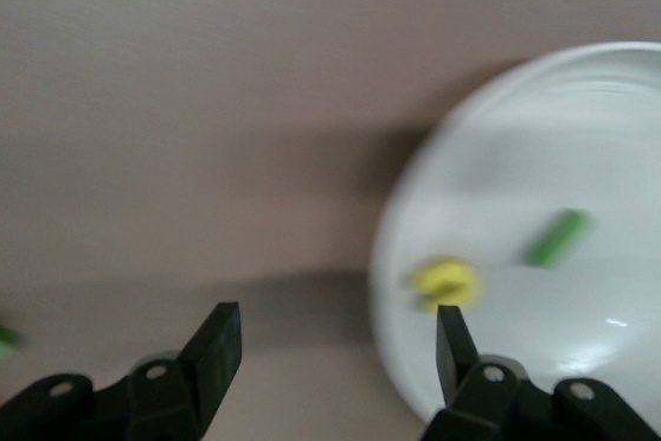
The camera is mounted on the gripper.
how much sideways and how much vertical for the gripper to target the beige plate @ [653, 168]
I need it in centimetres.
Right 14.1 cm; up 4.9 cm

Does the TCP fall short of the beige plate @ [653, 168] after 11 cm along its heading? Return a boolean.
False

